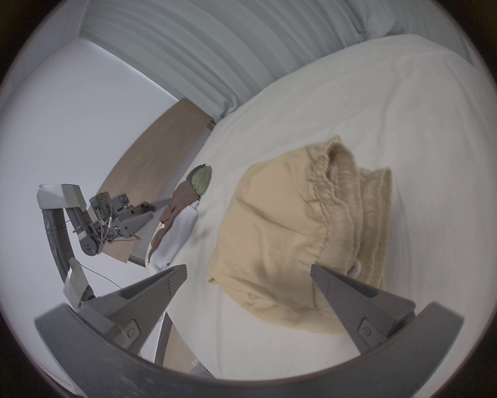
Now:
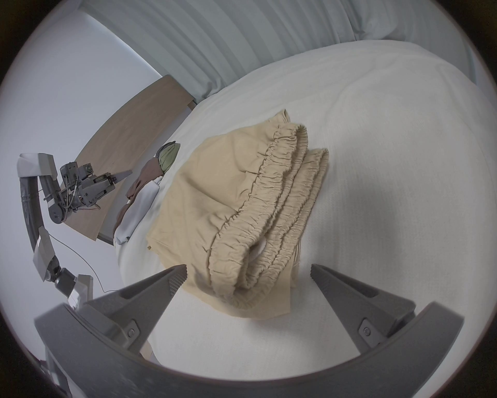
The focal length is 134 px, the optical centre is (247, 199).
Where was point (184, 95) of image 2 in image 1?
[202, 116]
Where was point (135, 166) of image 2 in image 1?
[163, 189]
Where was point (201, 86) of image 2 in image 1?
[218, 106]
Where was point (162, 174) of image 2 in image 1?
[198, 198]
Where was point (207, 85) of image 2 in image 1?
[223, 105]
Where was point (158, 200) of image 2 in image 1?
[202, 227]
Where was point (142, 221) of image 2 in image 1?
[184, 248]
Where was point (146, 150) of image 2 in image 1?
[172, 173]
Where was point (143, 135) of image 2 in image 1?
[167, 159]
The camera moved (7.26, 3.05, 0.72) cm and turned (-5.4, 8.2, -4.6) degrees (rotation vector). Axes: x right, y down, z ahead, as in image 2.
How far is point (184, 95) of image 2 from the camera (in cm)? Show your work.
Same point in image 1: (202, 116)
Lens distortion: too large to triangulate
Estimated depth ≈ 104.8 cm
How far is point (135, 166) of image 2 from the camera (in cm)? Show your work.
Same point in image 1: (163, 189)
Lens distortion: too large to triangulate
Estimated depth ≈ 78.9 cm
